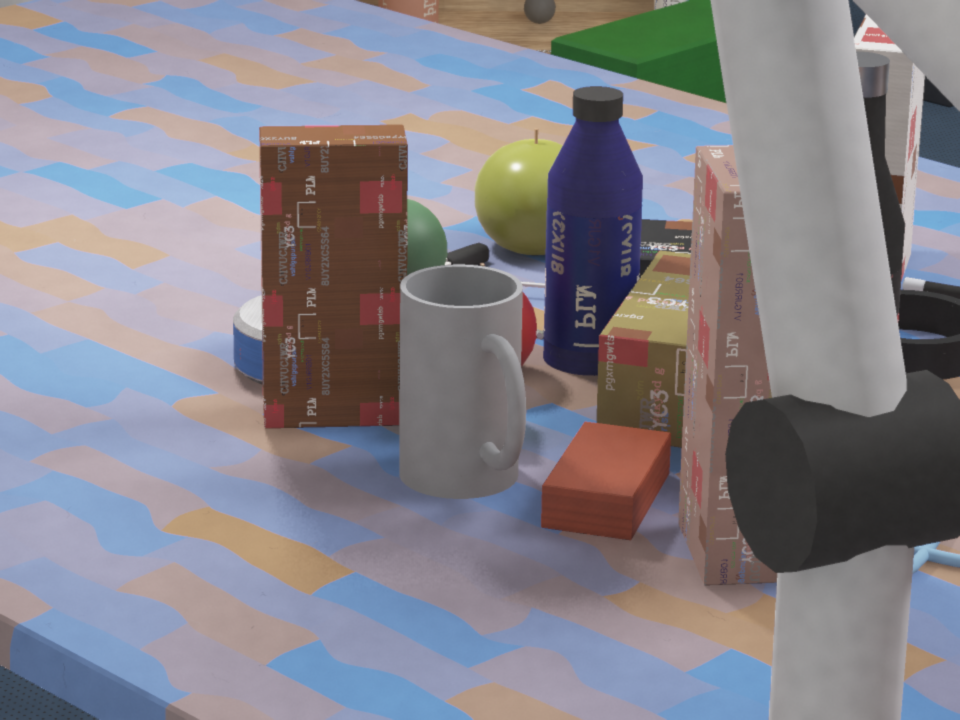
Tell me the distance from the viewpoint to the mug at (461, 381). Answer in metres.
Answer:
1.55 meters.
Find the depth of the block at (606, 480). Answer in metres.
Answer:
1.54 meters.
Judging from the image, how far is the box at (332, 273) from the bottle at (590, 231) in metres?
Answer:
0.17 meters.
How much farther than the bottle at (590, 231) is the point at (650, 135) from the camera in metres?
Answer:
0.48 meters.
Q: distance between the mug at (461, 381) and the block at (606, 480) in metres?
Answer:
0.09 meters.
What's the camera depth reading for the box at (332, 273) in metres?
Answer:
1.62 meters.
Tell me how far into the scene the point at (50, 539) sits, measured from the camera. Answer in metres.
Answer:
1.52 meters.
dist the point at (718, 267) to the point at (174, 148) in metres?
Answer:
0.80 meters.
